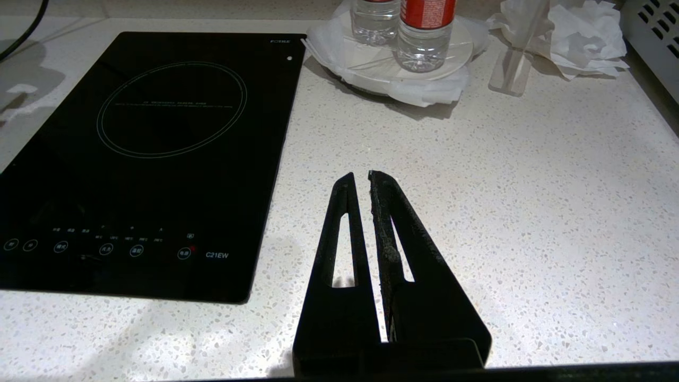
Ranking pixel (x=506, y=200) and pixel (x=131, y=286) by distance from the camera, which comes out farther?

pixel (x=506, y=200)

What's the as-the-crow-flies distance from pixel (x=357, y=41) to the bare counter at pixel (x=530, y=185)?

11.4 inches

Looking at this photo, what's the depth of the bare counter at pixel (x=530, y=185)?

14.4 inches

